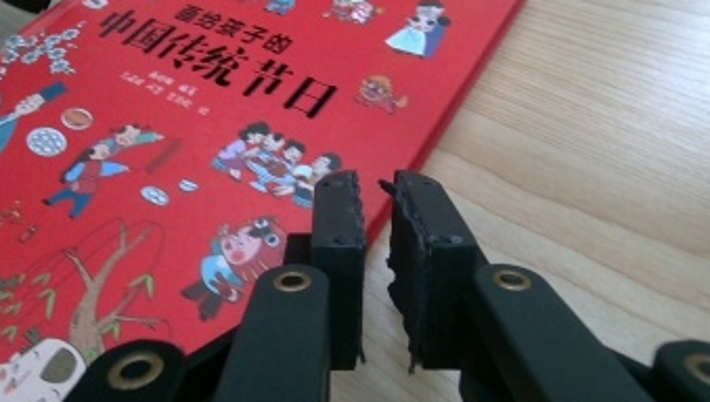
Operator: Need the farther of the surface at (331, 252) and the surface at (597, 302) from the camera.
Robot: The surface at (597, 302).
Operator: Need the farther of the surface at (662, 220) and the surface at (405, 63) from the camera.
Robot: The surface at (405, 63).
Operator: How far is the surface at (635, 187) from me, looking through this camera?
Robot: 13.1 cm.
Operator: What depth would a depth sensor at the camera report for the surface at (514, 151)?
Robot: 14.1 cm.
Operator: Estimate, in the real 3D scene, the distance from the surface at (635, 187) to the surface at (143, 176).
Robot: 14.3 cm.
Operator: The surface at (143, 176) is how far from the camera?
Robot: 13.5 cm.
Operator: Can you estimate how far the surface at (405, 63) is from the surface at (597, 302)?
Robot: 9.2 cm.
